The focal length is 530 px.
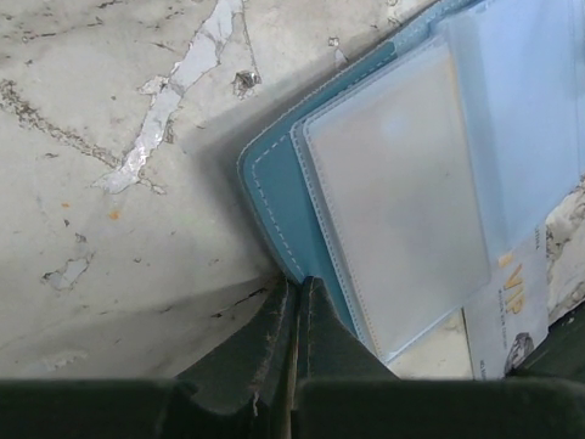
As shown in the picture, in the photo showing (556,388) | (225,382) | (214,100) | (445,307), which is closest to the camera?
(556,388)

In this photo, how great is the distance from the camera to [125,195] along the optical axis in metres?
0.12

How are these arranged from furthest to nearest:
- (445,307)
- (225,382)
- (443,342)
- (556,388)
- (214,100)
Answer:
(443,342) > (445,307) > (214,100) > (225,382) > (556,388)

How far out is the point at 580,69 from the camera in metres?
0.19

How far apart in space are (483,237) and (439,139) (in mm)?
48

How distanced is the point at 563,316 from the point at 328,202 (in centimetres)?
19.6

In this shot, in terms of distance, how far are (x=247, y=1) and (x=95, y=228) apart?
61mm

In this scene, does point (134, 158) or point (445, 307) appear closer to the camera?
point (134, 158)

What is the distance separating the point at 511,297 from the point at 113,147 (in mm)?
184

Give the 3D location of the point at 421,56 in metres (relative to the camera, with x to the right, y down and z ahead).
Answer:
(0.037, -0.046, 0.148)

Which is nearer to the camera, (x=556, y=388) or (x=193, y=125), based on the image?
(x=556, y=388)

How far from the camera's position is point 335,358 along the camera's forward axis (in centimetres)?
8.7

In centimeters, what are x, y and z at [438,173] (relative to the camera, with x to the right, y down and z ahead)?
(4.7, -1.5, 16.5)

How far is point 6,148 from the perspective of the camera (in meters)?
0.10

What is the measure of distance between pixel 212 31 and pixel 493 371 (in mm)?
198

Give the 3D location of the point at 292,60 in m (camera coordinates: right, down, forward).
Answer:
(0.000, -0.040, 0.133)

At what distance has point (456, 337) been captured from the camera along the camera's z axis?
214mm

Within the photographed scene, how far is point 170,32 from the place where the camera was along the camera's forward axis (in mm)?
114

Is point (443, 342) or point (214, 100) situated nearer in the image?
point (214, 100)

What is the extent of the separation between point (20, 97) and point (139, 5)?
30 mm

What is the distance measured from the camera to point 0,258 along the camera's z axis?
10.8 cm

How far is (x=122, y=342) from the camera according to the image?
0.421ft

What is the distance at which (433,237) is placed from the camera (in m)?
0.17
